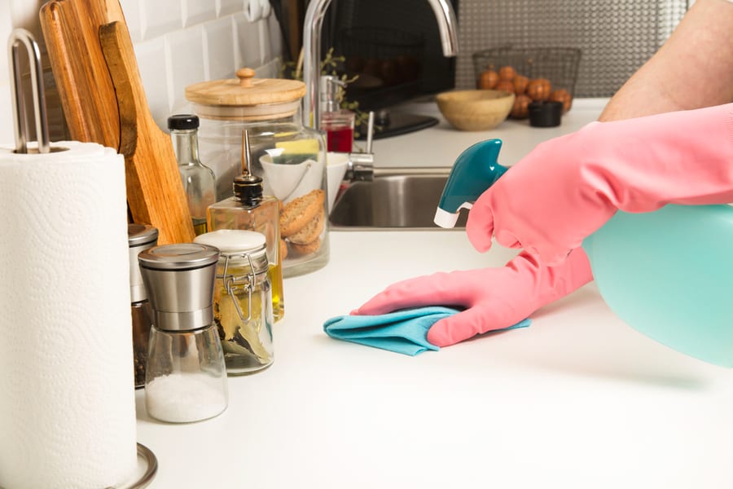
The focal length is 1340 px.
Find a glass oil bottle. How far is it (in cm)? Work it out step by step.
Pixel: (254, 220)
Edges: (243, 132), (283, 314)
Size in pixels = sqrt((283 - 243)**2 + (314 - 132)**2) = 186 px
Physical size ~ 17.2 cm
Distance from the camera = focal length * physical size / size in pixels = 1340 * 17.2 / 186 = 123.9 cm
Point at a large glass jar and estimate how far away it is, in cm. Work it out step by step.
Pixel: (269, 156)
Edges: (226, 80), (326, 262)
Size in pixels = sqrt((326 - 226)**2 + (262 - 80)**2) = 208 px
Physical size ~ 22.3 cm
Distance from the camera = focal length * physical size / size in pixels = 1340 * 22.3 / 208 = 143.7 cm
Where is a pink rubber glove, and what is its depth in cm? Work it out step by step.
Pixel: (485, 294)
Edges: (353, 312), (592, 276)
Size in pixels = sqrt((592 - 353)**2 + (312 - 276)**2) = 242 px
Physical size ~ 22.8 cm
Distance from the camera = focal length * physical size / size in pixels = 1340 * 22.8 / 242 = 126.2 cm
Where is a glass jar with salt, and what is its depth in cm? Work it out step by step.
Pixel: (183, 334)
Edges: (178, 244), (186, 422)
Size in pixels = sqrt((186 - 178)**2 + (422 - 244)**2) = 178 px
Physical size ~ 14.1 cm
Distance from the camera = focal length * physical size / size in pixels = 1340 * 14.1 / 178 = 106.1 cm
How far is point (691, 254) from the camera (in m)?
1.080
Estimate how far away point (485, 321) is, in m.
1.230
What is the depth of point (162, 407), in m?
1.077
